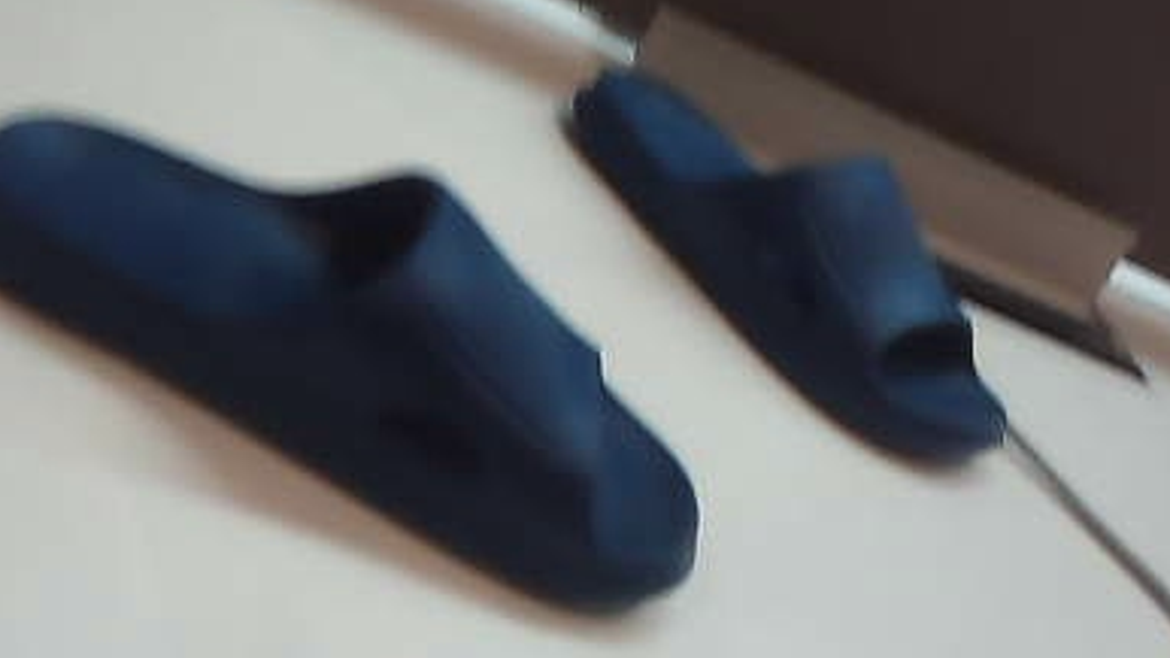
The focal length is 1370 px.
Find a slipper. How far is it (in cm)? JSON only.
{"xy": [350, 322], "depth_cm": 42.5}
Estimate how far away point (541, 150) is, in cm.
72.4
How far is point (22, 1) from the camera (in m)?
0.60
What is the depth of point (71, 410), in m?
0.42
